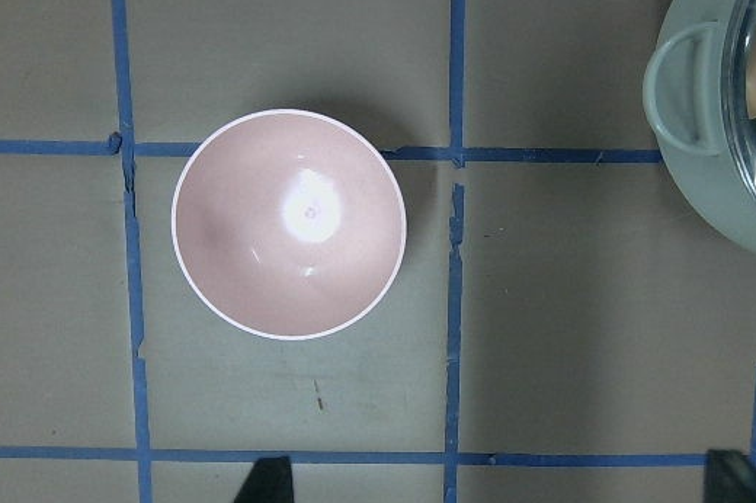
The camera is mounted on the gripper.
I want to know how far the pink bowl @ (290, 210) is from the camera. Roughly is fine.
Around 0.49 meters.
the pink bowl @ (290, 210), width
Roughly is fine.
Something like 0.15 meters.
